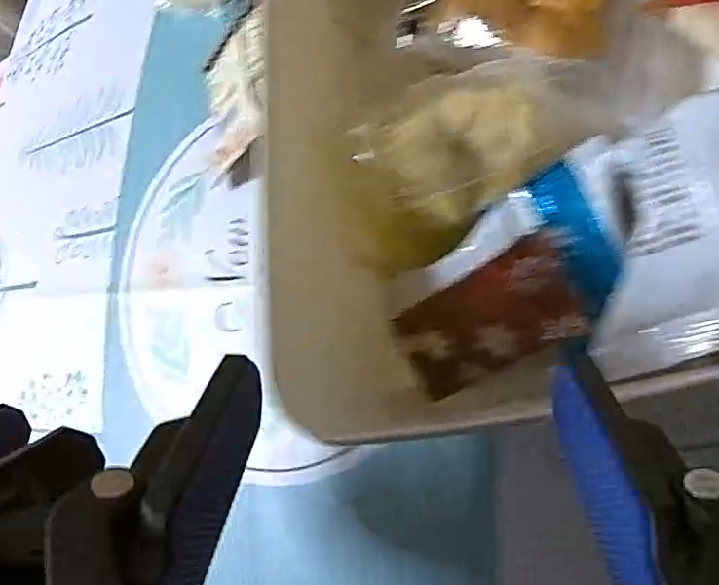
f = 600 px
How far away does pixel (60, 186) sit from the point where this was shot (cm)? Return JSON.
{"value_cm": 39.4}
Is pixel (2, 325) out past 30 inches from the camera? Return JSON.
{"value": false}
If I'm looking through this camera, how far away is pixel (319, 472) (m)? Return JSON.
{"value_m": 0.264}
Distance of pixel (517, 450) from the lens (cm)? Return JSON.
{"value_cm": 22.6}
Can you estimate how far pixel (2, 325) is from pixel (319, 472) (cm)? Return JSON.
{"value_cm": 29.6}
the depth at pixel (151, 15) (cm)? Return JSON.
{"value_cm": 38.5}
